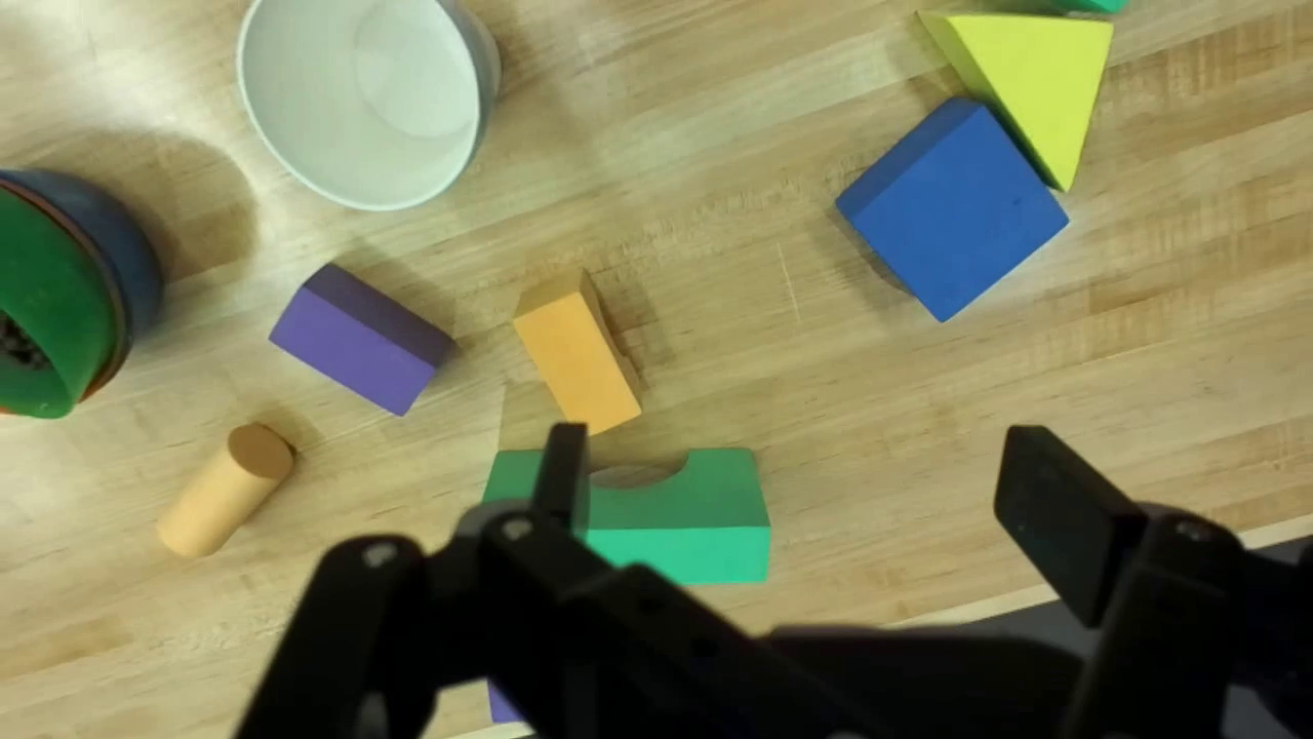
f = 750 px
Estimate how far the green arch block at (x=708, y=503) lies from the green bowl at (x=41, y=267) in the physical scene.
roughly 0.315 m
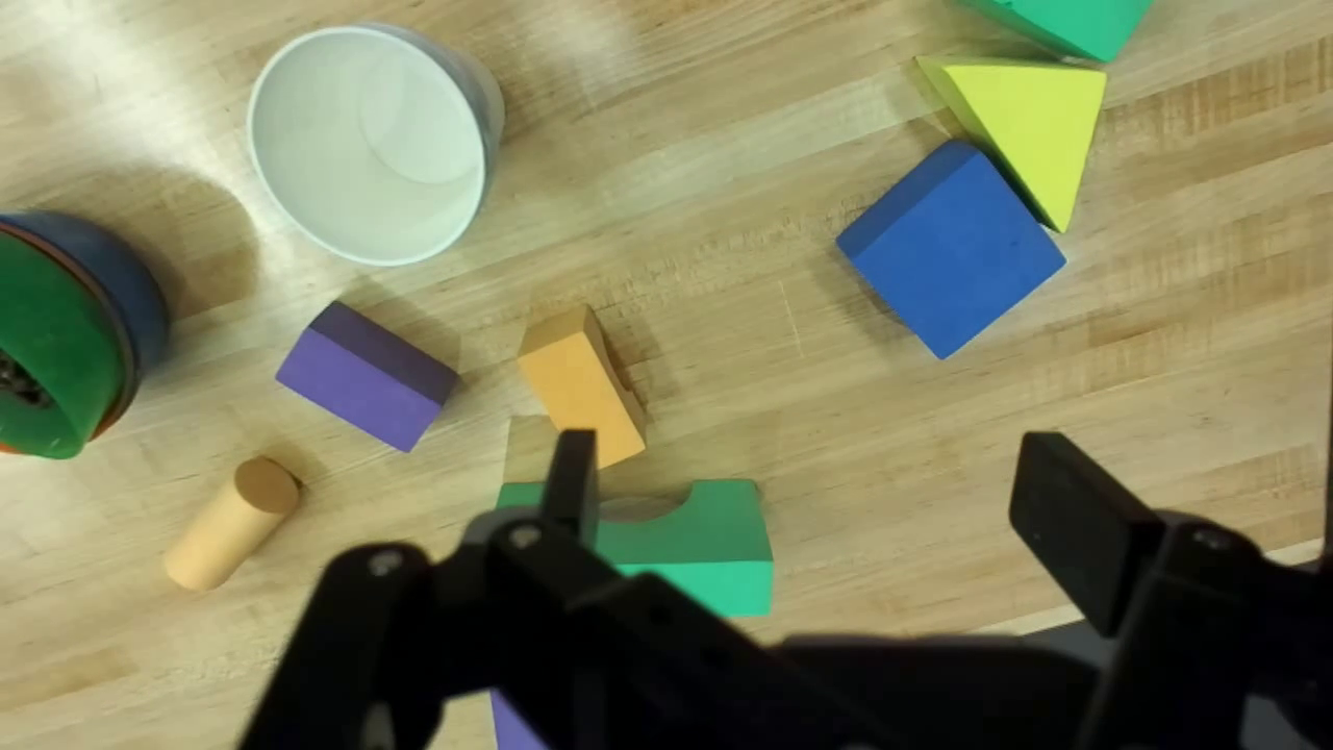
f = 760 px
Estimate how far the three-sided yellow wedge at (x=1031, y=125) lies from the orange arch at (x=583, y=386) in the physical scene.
roughly 0.237 m
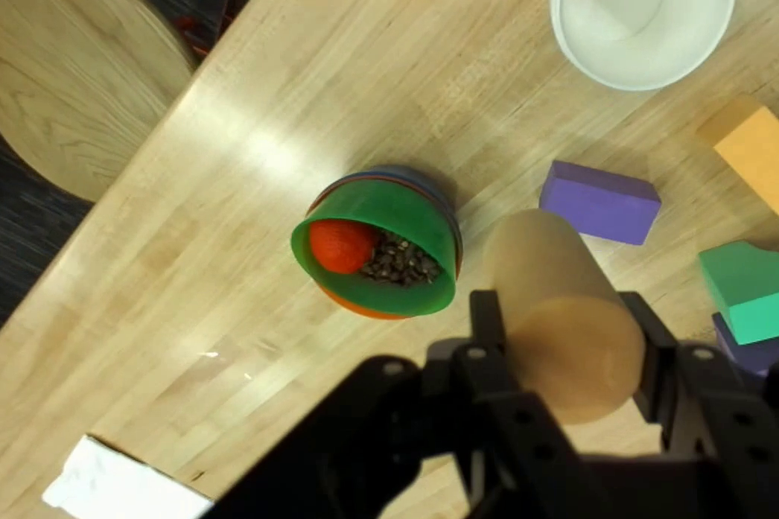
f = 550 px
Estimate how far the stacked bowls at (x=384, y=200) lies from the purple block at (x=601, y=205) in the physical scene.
roughly 0.150 m
